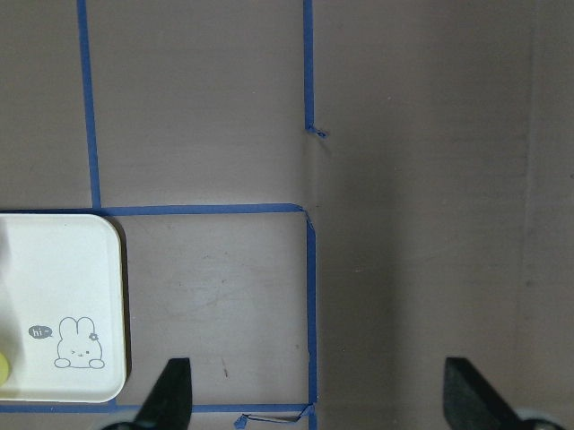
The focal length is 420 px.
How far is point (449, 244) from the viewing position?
46.7 centimetres

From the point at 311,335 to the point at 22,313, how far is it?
336mm

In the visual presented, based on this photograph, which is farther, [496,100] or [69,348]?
[69,348]

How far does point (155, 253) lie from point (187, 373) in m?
0.353

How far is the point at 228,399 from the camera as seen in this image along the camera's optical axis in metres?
0.493

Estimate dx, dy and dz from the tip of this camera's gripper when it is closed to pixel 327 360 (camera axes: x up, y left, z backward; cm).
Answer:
(-11.1, -3.3, -32.5)

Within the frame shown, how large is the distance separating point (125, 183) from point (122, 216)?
3.8cm

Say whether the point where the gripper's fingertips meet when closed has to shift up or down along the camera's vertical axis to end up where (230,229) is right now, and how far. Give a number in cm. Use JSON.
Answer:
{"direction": "up", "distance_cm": 4.3}

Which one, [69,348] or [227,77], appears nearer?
[227,77]

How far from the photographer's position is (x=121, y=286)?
0.474 metres

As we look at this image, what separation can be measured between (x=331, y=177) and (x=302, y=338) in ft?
0.617

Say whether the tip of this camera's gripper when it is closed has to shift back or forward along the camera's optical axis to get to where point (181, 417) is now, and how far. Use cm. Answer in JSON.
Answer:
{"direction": "back", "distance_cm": 3.0}

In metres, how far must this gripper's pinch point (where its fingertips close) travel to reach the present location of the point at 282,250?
0.311

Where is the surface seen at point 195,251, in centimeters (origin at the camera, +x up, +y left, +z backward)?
(-3.9, 10.6, -47.1)

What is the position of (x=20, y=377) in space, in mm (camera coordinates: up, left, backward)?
(-191, 319, -491)

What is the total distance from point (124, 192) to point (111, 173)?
25 millimetres

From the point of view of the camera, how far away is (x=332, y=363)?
48.6cm

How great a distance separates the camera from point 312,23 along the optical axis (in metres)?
0.439

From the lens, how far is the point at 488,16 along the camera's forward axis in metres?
0.436

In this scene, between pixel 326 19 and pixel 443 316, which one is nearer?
pixel 326 19

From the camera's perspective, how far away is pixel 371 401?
19.34 inches

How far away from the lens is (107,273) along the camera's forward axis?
0.474m

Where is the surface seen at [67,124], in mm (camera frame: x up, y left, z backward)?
(102, 243, -456)

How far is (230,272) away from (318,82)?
0.761 feet

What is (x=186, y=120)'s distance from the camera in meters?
0.453
